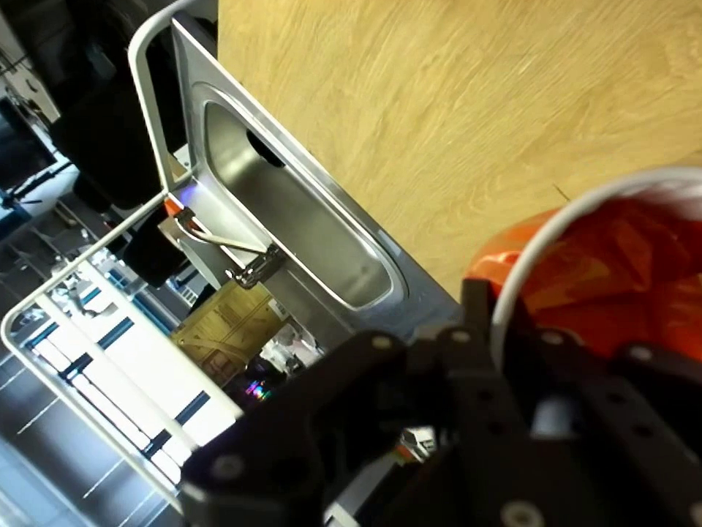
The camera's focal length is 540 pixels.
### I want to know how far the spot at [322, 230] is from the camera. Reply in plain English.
Somewhere near 41.9 inches.

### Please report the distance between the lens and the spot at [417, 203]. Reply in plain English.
I'd estimate 22.9 inches.

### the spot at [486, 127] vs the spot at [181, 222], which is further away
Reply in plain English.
I think the spot at [181, 222].

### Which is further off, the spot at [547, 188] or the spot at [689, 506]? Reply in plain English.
Looks like the spot at [547, 188].

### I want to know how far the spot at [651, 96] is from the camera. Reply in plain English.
It's roughly 12.2 inches from the lens.

